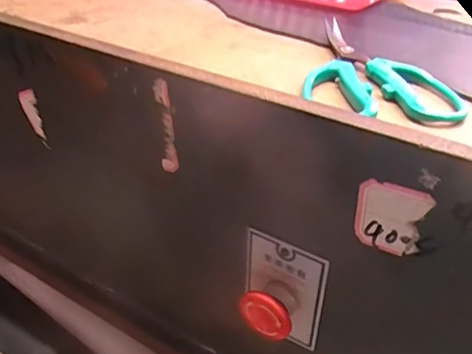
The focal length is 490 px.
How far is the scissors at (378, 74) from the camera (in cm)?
34.0
